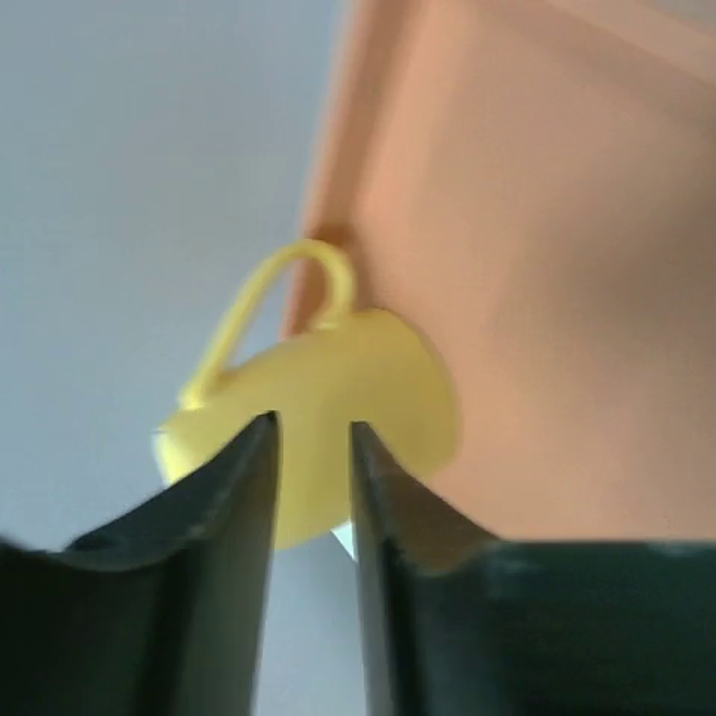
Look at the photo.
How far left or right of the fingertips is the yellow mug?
right: 15 millimetres

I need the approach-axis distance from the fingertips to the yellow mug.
approx. 68 millimetres

